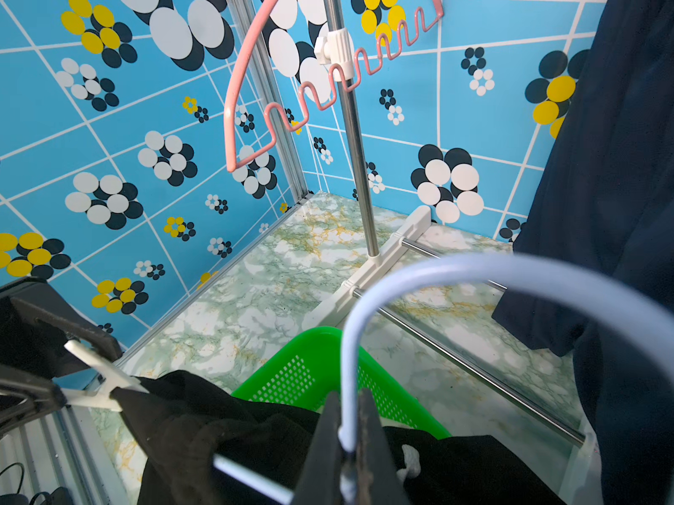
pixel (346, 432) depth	3.1 in
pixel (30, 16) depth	16.4 in
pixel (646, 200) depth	8.5 in
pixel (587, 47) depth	14.1 in
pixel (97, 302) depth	23.2 in
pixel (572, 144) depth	11.5 in
